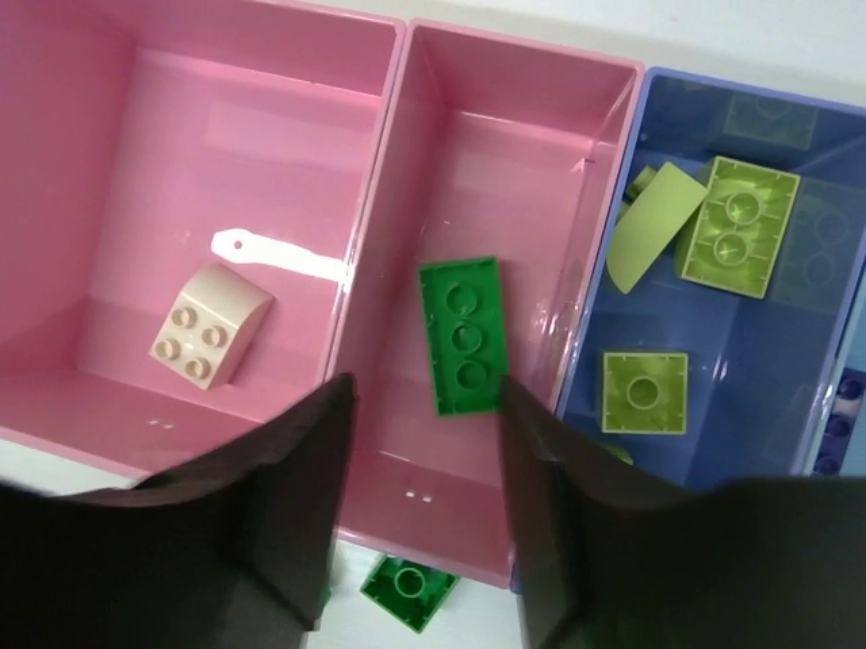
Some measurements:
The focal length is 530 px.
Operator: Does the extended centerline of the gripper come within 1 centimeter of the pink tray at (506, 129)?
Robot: No
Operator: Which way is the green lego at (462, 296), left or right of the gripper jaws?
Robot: Right
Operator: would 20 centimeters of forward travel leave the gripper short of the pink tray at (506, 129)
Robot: No
